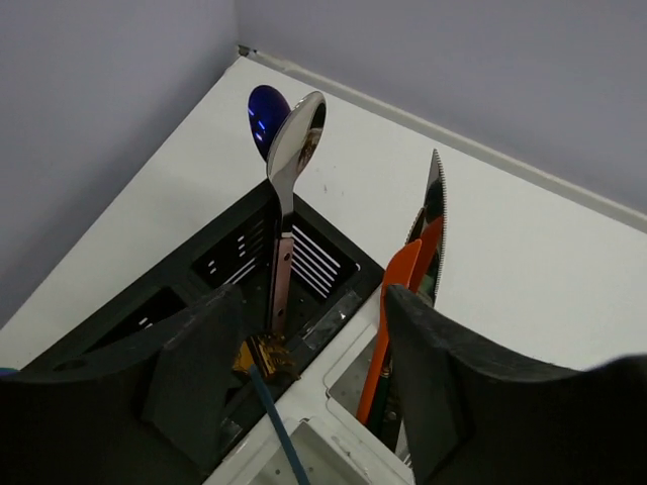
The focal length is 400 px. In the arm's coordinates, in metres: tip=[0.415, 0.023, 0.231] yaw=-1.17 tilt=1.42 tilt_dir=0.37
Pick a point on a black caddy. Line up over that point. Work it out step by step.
Black caddy: at (217, 258)
Where the gripper would land: (292, 352)
Gap right in the picture ≈ -0.051 m
Gap up in the picture ≈ 0.066 m
Picture right, in the arm's axes = (cos(yaw), sin(yaw)) = (cos(-1.17), sin(-1.17)) = (0.390, -0.921)
Picture up, in the arm's axes = (-sin(yaw), cos(yaw)) = (0.921, 0.390)
Move = gap right * picture right + gap up * picture up = -0.051 * (0.390, -0.921) + 0.066 * (0.921, 0.390) = (0.041, 0.073) m
New position = tip + move = (0.415, 0.023) + (0.041, 0.073) = (0.456, 0.096) m
Length of the move = sqrt(0.041^2 + 0.073^2) = 0.084 m
Already lined up (within 0.02 m)? 0.084 >= 0.02, so no
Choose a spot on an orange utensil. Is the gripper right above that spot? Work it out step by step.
Orange utensil: at (402, 266)
Where the gripper would land: (292, 352)
Gap right in the picture ≈ 0.053 m
Gap up in the picture ≈ 0.035 m
Picture right, in the arm's axes = (cos(yaw), sin(yaw)) = (cos(-1.17), sin(-1.17)) = (0.390, -0.921)
Picture up, in the arm's axes = (-sin(yaw), cos(yaw)) = (0.921, 0.390)
Move = gap right * picture right + gap up * picture up = 0.053 * (0.390, -0.921) + 0.035 * (0.921, 0.390) = (0.053, -0.035) m
New position = tip + move = (0.415, 0.023) + (0.053, -0.035) = (0.468, -0.012) m
Length of the move = sqrt(0.053^2 + (-0.035)^2) = 0.064 m
Lined up (within 0.02 m)? 0.064 >= 0.02, so no
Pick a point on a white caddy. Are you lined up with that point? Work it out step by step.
White caddy: at (339, 429)
Where the gripper would land: (292, 352)
Gap right in the picture ≈ 0.027 m
Gap up in the picture ≈ -0.040 m
Picture right, in the arm's axes = (cos(yaw), sin(yaw)) = (cos(-1.17), sin(-1.17)) = (0.390, -0.921)
Picture up, in the arm's axes = (-sin(yaw), cos(yaw)) = (0.921, 0.390)
Move = gap right * picture right + gap up * picture up = 0.027 * (0.390, -0.921) + (-0.040) * (0.921, 0.390) = (-0.026, -0.040) m
New position = tip + move = (0.415, 0.023) + (-0.026, -0.040) = (0.389, -0.017) m
Length of the move = sqrt((-0.026)^2 + (-0.040)^2) = 0.048 m
Lined up (within 0.02 m)? 0.048 >= 0.02, so no
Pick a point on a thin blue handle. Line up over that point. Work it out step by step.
Thin blue handle: at (278, 424)
Where the gripper would land: (292, 352)
Gap right in the picture ≈ -0.006 m
Gap up in the picture ≈ -0.038 m
Picture right, in the arm's axes = (cos(yaw), sin(yaw)) = (cos(-1.17), sin(-1.17)) = (0.390, -0.921)
Picture up, in the arm's axes = (-sin(yaw), cos(yaw)) = (0.921, 0.390)
Move = gap right * picture right + gap up * picture up = -0.006 * (0.390, -0.921) + (-0.038) * (0.921, 0.390) = (-0.037, -0.009) m
New position = tip + move = (0.415, 0.023) + (-0.037, -0.009) = (0.378, 0.014) m
Length of the move = sqrt((-0.037)^2 + (-0.009)^2) = 0.038 m
Already lined up (within 0.02 m)? 0.038 >= 0.02, so no
